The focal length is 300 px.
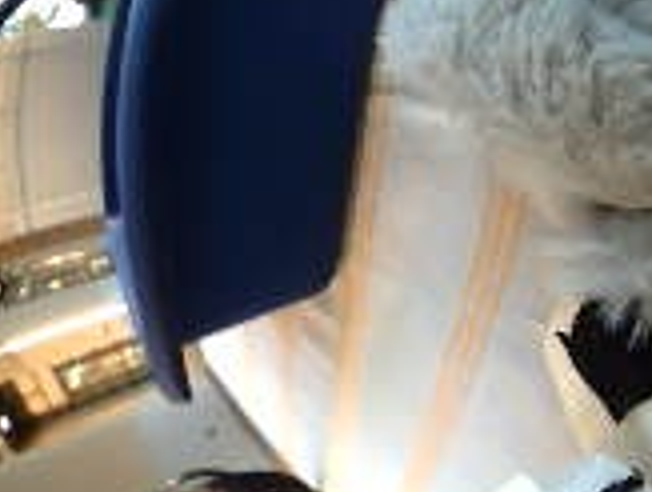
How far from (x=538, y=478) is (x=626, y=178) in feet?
0.389

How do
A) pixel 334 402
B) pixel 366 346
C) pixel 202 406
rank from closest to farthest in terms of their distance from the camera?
pixel 366 346
pixel 334 402
pixel 202 406

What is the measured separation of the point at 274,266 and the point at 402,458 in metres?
0.130

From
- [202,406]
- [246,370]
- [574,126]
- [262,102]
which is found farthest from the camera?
[202,406]

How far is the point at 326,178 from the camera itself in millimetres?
132

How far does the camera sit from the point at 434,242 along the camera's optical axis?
0.383 ft

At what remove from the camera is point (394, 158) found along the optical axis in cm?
12.8

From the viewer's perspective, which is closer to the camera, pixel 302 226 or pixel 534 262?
pixel 534 262

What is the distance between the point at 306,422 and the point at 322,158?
0.205 meters

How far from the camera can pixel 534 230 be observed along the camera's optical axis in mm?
85

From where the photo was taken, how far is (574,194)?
74 mm

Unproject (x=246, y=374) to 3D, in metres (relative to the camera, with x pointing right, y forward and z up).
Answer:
(-0.090, 0.306, -0.135)

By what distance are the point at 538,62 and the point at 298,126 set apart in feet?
0.278

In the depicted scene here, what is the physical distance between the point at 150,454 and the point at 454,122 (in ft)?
14.242

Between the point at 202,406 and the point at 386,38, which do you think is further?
the point at 202,406

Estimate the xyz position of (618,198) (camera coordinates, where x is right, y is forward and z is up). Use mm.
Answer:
(82, 63, 19)

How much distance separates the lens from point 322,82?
11.2 centimetres

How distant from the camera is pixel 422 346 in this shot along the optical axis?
0.125 meters

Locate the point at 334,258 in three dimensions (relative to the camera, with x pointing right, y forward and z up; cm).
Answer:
(0.4, 15.5, -0.6)

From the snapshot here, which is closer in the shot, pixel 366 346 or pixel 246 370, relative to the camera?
pixel 366 346

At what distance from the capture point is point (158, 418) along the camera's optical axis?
3.447 meters

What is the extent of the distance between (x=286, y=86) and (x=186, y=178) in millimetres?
46

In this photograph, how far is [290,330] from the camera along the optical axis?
0.706ft
